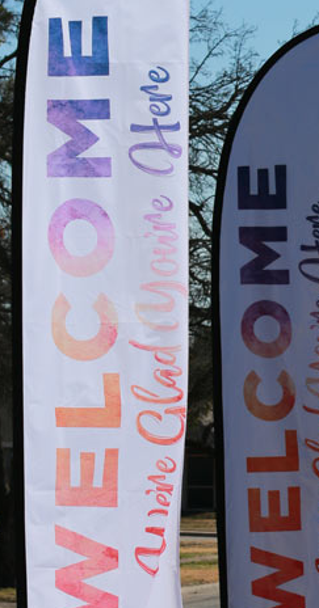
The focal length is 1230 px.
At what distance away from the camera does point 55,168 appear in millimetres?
5137

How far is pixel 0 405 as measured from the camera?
55.2 m

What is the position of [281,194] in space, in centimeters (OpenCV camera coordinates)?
(65, -58, 659)

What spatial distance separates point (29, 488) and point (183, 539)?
33930mm

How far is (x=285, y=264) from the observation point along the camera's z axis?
6.47 metres

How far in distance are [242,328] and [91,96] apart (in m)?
1.57

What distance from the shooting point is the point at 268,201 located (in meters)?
6.56

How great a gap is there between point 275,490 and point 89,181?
1.94 metres

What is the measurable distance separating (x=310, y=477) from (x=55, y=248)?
80.1 inches

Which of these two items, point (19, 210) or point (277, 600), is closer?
point (19, 210)

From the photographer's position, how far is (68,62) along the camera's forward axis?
5262 mm

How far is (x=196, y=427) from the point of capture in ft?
182

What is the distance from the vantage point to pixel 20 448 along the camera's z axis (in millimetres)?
4781

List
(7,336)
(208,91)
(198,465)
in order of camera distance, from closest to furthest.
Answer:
(208,91) → (7,336) → (198,465)

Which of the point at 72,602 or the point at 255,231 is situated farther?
the point at 255,231

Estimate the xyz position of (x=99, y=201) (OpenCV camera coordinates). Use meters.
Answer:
(-0.25, -0.43, 5.26)

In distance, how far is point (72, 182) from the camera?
5.18 m

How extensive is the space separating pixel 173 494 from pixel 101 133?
62.7 inches

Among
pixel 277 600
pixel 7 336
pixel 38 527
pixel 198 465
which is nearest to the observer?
pixel 38 527

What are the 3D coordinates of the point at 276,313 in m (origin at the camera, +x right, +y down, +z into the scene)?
(0.61, 0.05, 6.40)

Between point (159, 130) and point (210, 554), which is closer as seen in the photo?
point (159, 130)

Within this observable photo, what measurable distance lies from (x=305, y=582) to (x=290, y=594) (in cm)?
12

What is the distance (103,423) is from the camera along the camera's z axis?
508 cm
